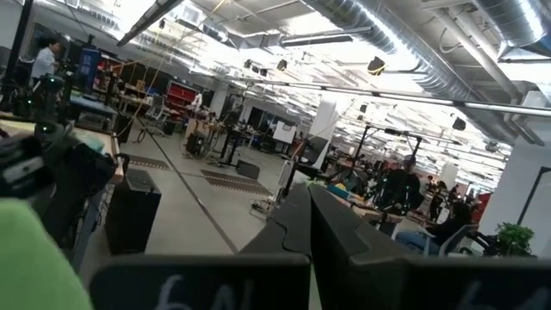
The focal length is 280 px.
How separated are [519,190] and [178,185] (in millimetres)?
4932

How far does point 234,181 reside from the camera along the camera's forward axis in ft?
18.249

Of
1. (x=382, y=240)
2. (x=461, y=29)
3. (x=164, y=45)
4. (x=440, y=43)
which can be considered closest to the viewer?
(x=382, y=240)

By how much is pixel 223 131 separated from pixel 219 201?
2.122 meters

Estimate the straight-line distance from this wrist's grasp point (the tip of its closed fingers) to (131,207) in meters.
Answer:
2.339

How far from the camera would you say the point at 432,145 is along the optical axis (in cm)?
472.9

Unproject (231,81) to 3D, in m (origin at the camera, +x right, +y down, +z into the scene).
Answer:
(-0.903, -1.485, 5.751)

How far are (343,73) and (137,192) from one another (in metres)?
4.289

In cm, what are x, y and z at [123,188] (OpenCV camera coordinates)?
(-119.7, 27.5, 219.2)

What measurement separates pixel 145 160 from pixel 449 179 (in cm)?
523.8

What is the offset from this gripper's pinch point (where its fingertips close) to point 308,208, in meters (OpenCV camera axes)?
(0.000, -0.002, -0.024)

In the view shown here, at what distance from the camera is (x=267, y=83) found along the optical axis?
5717 mm

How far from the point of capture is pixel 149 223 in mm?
2239

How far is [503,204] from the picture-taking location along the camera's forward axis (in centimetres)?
398.0

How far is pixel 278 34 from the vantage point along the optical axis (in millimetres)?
5183

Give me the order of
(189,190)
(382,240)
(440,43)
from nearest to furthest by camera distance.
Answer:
(382,240) < (440,43) < (189,190)

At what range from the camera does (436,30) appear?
10.497 ft

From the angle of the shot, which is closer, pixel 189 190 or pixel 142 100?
pixel 189 190

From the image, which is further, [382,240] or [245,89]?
[245,89]

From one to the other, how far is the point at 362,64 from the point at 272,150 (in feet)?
7.927

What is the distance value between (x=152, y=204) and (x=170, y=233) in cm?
78.8

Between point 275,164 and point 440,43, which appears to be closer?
point 440,43

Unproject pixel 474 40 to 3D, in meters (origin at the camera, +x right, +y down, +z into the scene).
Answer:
(2.191, -1.232, 3.024)

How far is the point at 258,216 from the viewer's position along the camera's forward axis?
418.2 cm

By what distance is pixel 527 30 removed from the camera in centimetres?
211.9

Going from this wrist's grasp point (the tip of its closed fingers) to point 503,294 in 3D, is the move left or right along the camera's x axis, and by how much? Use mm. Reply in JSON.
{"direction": "right", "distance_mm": 18}

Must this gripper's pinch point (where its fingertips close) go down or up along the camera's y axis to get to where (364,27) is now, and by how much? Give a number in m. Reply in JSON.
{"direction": "up", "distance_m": 1.359}
